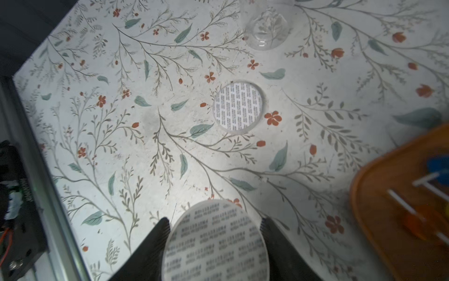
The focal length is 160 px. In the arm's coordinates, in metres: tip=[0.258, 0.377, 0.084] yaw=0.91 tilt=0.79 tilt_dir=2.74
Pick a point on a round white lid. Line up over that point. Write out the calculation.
Round white lid: at (216, 246)
Where the gripper would land: (218, 227)
Offset right in the picture ~ 0.003 m
Offset up in the picture ~ -0.004 m
Picture right, in the arm's axes = (cos(yaw), sin(yaw)) = (cos(0.91), sin(0.91)) = (0.614, 0.790)
Picture up, in the arm's axes = (-sin(yaw), cos(yaw)) = (-0.790, 0.614)
Move = offset right * picture right + offset up * picture up = 0.003 * (0.614, 0.790) + (-0.004) * (-0.790, 0.614) = (0.005, 0.000) m
Target = tip + move = (0.258, 0.377) + (0.005, 0.000) = (0.263, 0.377) m
Length of the move = sqrt(0.005**2 + 0.000**2) = 0.005 m
Lined up already (within 0.02 m)? 0.005 < 0.02, so yes
